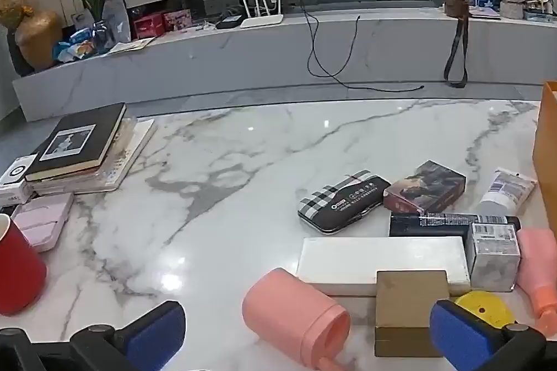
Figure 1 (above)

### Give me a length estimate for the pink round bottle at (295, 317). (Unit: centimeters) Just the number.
8.7

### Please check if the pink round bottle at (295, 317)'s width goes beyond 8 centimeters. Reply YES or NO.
NO

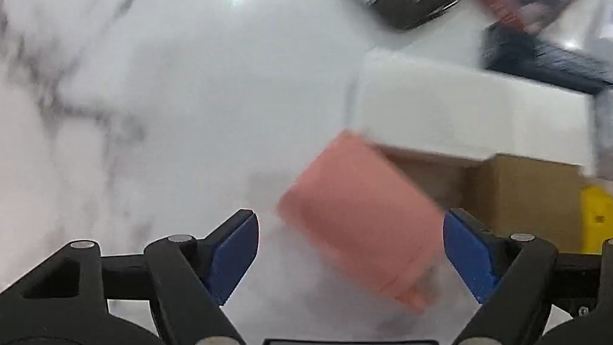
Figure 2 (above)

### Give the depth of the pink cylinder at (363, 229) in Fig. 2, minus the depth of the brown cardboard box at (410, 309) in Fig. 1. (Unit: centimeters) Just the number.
-10.3

